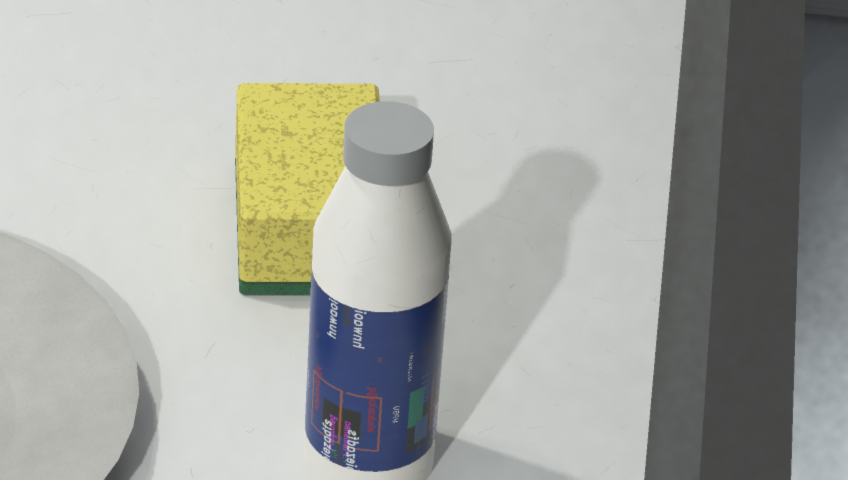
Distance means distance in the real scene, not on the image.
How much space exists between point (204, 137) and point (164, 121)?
0.065 ft

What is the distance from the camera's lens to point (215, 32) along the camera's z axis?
1.269 metres

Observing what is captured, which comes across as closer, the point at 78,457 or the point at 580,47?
the point at 78,457

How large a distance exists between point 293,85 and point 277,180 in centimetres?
6.4

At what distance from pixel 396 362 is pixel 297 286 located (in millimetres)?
133

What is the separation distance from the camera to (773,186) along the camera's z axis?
718 millimetres

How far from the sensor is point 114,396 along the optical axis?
41.54 inches

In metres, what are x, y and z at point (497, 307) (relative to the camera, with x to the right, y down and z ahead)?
(0.029, 0.026, 1.133)

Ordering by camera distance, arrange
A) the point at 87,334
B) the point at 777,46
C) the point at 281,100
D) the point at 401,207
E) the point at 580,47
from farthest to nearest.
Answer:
the point at 580,47
the point at 281,100
the point at 87,334
the point at 401,207
the point at 777,46

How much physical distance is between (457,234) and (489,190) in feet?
0.108

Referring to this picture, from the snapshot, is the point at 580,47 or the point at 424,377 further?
the point at 580,47

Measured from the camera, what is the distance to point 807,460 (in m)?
2.114

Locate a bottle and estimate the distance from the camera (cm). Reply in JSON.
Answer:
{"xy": [378, 304], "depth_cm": 98.6}

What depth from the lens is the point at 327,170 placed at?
112.9 centimetres

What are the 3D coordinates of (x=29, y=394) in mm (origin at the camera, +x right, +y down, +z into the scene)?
(-145, 57, 1069)

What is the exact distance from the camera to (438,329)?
101.0cm

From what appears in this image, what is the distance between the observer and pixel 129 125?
121.2 cm

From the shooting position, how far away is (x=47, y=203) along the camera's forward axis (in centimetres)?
116.8
